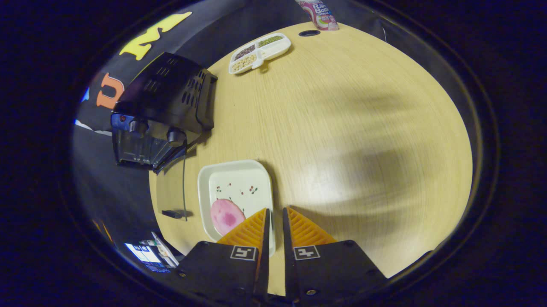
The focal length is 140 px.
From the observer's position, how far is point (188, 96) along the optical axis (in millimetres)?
194

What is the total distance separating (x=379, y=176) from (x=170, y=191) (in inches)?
18.12

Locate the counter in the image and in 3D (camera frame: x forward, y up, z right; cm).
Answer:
(354, 128), at (12.1, 3.3, 8.3)

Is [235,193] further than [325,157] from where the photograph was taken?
Yes

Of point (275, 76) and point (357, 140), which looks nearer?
point (357, 140)

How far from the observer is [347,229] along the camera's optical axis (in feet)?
0.344

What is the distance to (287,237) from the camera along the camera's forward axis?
87 millimetres

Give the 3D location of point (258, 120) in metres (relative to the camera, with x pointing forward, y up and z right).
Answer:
(0.183, 0.056, -0.022)

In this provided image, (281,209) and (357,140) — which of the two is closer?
(357,140)

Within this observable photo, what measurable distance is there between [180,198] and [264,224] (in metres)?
0.275

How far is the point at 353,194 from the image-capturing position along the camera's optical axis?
0.112 metres

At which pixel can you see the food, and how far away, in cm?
(227,216), 17.3 cm

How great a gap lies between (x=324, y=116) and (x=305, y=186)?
90 mm

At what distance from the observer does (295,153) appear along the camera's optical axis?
0.149m

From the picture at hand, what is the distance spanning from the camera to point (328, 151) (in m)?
0.131

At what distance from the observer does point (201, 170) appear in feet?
0.657

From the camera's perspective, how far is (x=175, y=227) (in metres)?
0.288

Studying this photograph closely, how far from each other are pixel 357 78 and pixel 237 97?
0.198m

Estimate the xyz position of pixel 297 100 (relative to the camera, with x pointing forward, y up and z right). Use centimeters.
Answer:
(15.9, 8.1, 2.9)
